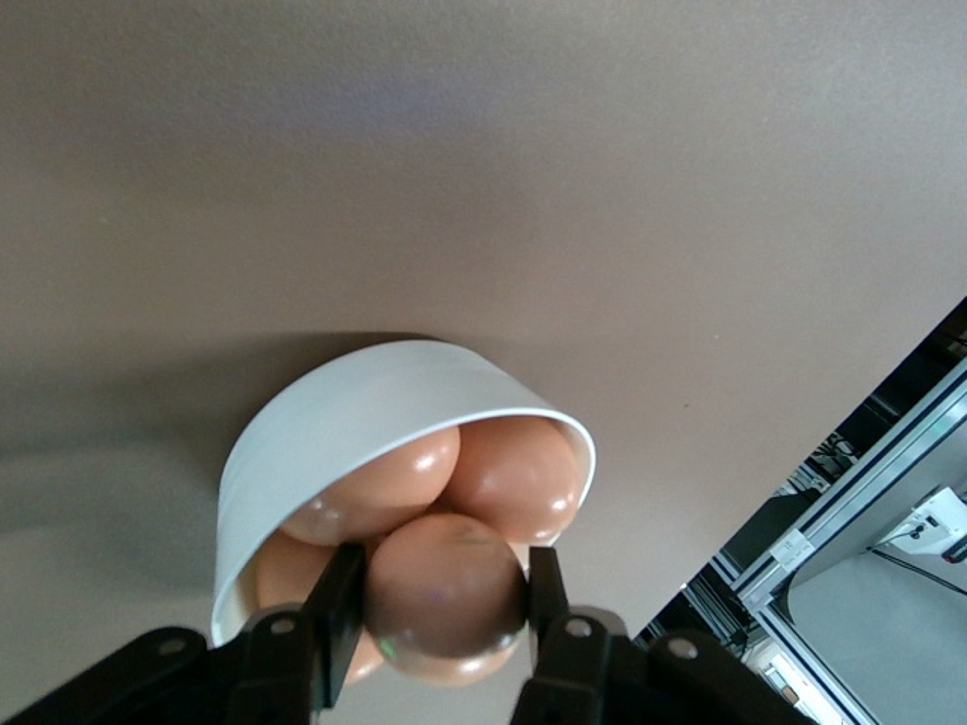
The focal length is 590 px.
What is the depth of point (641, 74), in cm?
15.7
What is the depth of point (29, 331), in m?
0.12
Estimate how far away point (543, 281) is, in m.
0.19
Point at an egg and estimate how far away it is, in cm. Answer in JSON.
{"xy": [447, 597], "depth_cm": 13.4}
